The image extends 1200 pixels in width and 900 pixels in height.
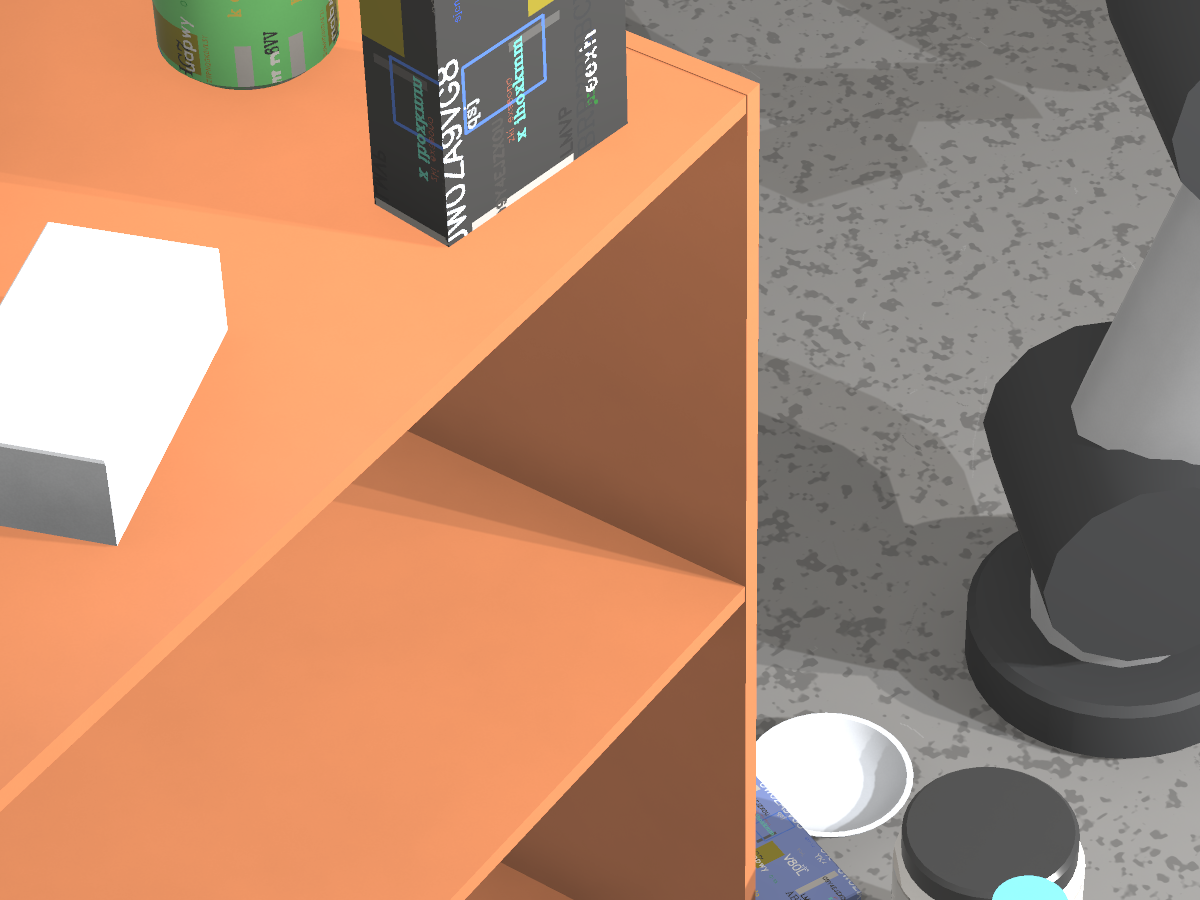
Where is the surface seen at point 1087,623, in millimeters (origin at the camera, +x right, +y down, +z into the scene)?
(222, 79, 1858)

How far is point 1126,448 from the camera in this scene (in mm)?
1829

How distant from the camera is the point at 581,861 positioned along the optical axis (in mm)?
1823

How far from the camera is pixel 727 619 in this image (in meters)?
1.636

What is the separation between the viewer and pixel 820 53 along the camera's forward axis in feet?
7.616

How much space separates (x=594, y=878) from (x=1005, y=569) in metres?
0.273

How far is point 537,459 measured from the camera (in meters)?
1.670

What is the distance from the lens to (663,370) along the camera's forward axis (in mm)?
1589

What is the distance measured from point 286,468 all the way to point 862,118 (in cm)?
99.7

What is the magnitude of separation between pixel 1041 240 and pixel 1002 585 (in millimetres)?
305

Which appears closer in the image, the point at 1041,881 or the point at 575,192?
the point at 575,192

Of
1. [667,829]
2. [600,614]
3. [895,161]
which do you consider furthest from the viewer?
[895,161]

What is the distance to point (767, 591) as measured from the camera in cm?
200.0

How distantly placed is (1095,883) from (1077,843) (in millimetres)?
134

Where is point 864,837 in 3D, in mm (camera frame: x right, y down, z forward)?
(122, 178, 1880)

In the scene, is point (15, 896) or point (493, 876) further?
point (493, 876)

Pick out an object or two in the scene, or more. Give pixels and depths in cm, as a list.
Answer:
- bowl (835, 772): 190.5 cm

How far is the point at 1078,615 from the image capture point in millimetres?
1854
